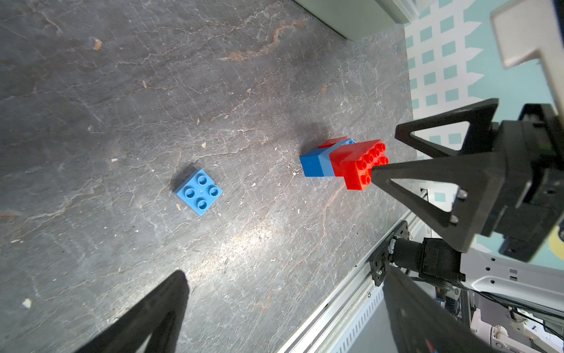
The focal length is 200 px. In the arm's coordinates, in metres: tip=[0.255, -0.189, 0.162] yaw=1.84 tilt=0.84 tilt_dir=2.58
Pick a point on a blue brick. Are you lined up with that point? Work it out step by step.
Blue brick: at (198, 191)
Where the gripper would land if it went straight down: (196, 230)
Gap right in the image ≈ -0.005 m
Gap up in the image ≈ 0.039 m
Image right, in the arm's axes = (cos(yaw), sin(yaw)) = (cos(1.84), sin(1.84)) = (-0.266, 0.964)
Image up, in the arm's axes = (-sin(yaw), cos(yaw)) = (-0.964, -0.266)
Move = gap right × image right + gap up × image up = -0.005 × (-0.266, 0.964) + 0.039 × (-0.964, -0.266) = (-0.036, -0.015) m
Goal = tip + move = (0.255, -0.189) + (-0.036, -0.015) = (0.219, -0.204) m
Distance to move = √((-0.036)² + (-0.015)²) = 0.039 m
Lined up (within 0.02 m)? 0.039 ≥ 0.02, so no
